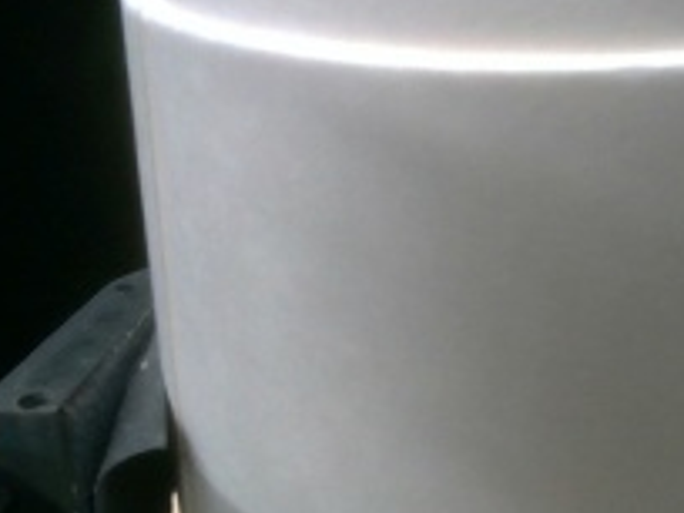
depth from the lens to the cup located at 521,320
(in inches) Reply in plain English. It's roughly 1.9 in from the lens.
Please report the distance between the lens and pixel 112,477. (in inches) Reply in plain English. Somewhere near 2.7 in.
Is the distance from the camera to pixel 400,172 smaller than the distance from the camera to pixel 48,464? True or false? True
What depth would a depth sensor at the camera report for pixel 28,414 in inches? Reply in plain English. It's about 2.5 in away.
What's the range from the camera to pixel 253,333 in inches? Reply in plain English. Its depth is about 2.2 in.
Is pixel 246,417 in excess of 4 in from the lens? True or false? False
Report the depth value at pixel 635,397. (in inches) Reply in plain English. Estimated at 2.0 in.
